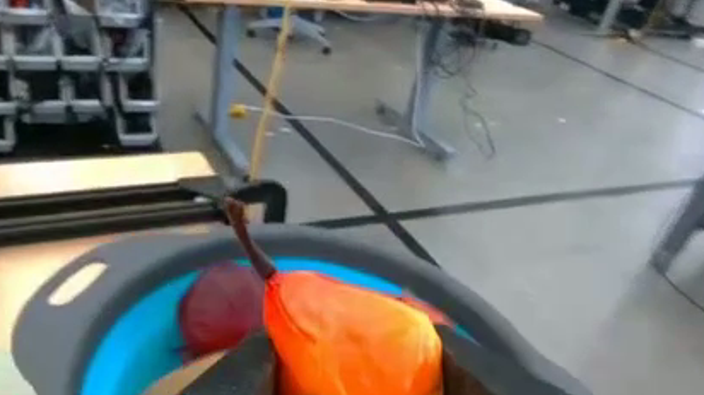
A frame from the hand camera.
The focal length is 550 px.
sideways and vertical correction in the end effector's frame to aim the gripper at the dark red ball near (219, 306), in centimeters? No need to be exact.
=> Go 4 centimeters to the left and 5 centimeters down.
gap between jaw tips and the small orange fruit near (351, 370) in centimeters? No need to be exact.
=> 2 centimeters from the fingertips.
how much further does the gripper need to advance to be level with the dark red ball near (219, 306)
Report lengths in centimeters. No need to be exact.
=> The dark red ball near (219, 306): 12 centimeters.
